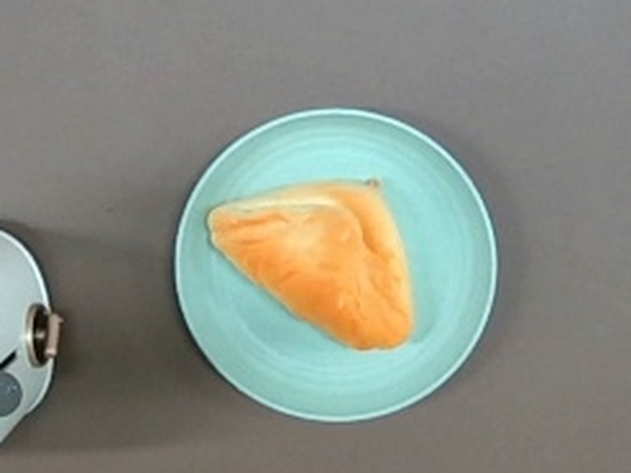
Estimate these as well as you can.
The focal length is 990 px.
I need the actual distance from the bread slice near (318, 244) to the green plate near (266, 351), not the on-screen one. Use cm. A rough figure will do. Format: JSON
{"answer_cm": 10}
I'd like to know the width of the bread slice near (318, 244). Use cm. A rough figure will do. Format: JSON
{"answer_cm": 9}
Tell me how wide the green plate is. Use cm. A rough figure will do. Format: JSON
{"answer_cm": 20}
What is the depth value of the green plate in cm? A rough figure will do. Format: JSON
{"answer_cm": 64}
